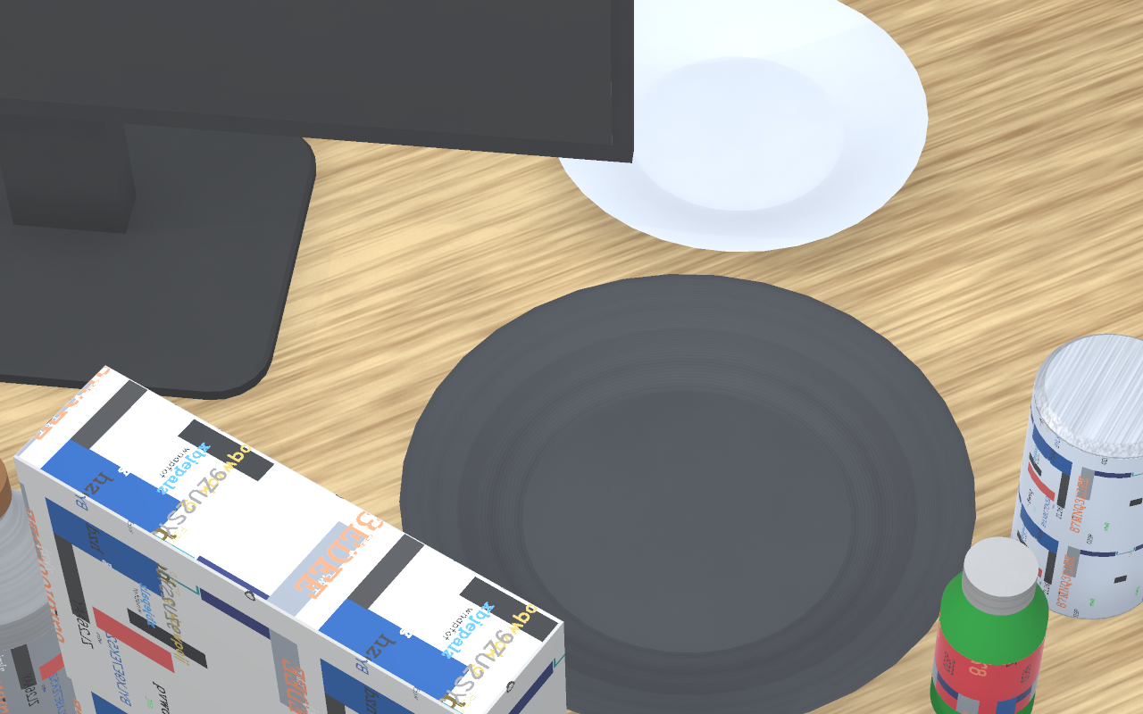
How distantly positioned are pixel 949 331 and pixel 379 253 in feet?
0.90

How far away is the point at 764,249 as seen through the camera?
148.5cm

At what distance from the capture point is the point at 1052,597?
1360 millimetres

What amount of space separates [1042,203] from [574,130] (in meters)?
0.26

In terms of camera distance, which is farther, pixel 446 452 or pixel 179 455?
pixel 446 452

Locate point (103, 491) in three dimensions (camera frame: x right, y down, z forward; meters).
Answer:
(-0.159, 0.045, 1.066)

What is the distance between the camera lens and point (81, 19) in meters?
1.39

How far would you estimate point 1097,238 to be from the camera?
1.51m

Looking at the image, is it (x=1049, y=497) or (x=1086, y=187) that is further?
(x=1086, y=187)

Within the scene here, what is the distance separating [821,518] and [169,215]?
35.5 cm

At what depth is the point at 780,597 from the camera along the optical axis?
137.4 cm

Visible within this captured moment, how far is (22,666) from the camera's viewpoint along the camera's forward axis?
1257mm

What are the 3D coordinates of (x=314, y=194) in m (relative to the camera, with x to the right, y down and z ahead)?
(-0.125, -0.080, 1.538)

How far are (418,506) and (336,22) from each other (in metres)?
0.21

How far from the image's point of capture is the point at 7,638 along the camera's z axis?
124.0 centimetres

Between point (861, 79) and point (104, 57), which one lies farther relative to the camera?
point (861, 79)

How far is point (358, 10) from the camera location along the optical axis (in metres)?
1.36

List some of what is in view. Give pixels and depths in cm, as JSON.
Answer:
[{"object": "bottle", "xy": [990, 633], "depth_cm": 127.8}]
